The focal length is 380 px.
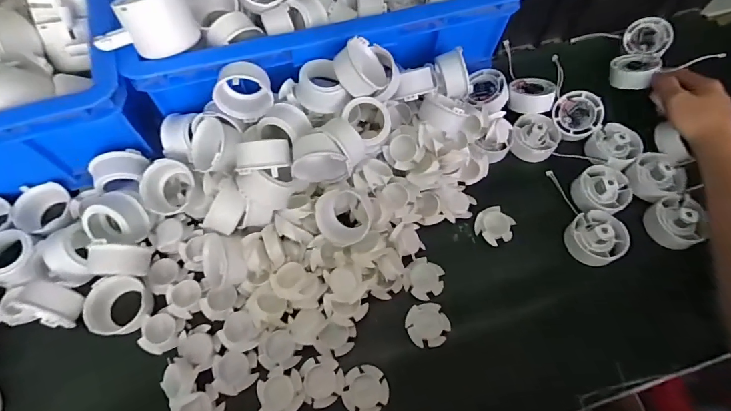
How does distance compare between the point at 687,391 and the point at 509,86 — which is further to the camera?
the point at 687,391

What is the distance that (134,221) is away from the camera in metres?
0.366

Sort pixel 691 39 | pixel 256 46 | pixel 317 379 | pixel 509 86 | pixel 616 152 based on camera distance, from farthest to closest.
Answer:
pixel 691 39
pixel 509 86
pixel 616 152
pixel 256 46
pixel 317 379

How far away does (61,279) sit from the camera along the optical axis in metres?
0.357

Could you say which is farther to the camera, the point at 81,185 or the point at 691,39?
the point at 691,39

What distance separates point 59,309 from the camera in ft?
1.111

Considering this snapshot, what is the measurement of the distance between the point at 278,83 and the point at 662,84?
1.440ft

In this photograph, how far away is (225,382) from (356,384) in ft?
0.379

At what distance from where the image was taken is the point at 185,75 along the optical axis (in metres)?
0.366

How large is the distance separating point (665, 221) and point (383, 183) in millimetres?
310

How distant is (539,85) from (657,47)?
18.0 cm

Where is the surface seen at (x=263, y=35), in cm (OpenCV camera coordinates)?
(-10.3, -17.1, 38.5)

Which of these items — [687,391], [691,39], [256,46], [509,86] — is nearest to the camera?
[256,46]

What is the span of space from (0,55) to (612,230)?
595 mm

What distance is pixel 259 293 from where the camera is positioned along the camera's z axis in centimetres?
36.4

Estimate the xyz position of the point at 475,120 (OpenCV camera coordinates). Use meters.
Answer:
(0.121, -0.094, 0.425)

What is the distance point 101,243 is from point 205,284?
0.311 ft

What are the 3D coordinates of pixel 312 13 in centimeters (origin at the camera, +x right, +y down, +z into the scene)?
(-5.3, -19.0, 38.1)

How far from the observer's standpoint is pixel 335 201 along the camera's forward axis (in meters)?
0.391

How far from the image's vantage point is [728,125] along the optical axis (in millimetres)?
405

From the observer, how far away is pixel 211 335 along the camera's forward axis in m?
0.361

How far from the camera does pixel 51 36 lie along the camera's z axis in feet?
1.235

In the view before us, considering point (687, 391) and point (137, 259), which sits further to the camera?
point (687, 391)
